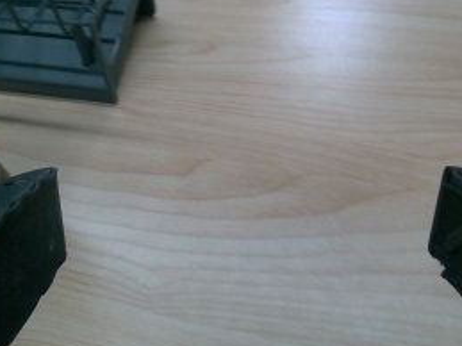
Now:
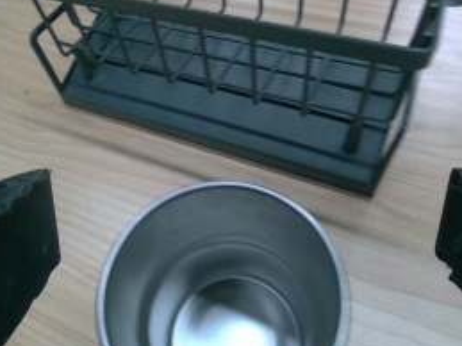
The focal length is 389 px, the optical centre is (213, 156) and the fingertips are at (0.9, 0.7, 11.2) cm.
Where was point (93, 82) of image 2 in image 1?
out of view
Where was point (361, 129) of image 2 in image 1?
[94, 43]
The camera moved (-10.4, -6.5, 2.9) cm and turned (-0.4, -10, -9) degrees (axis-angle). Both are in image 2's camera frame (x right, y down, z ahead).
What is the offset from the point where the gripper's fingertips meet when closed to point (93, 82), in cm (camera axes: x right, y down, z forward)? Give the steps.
Same point in image 1: out of view, so can't triangulate
Estimated depth ~ 28.3 cm
Right of the camera = (x - centre x) * depth / focal length = (93 - 213) * 28.3 / 389 = -8.7 cm
Down from the camera = (y - centre y) * depth / focal length = (82 - 156) * 28.3 / 389 = -5.4 cm
From the fingertips = (right, down, depth) - fingertips = (-8.7, -5.4, 28.3) - (0.9, 0.7, 11.2) = (-9.6, -6.1, 17.1) cm
Between the fingers? no
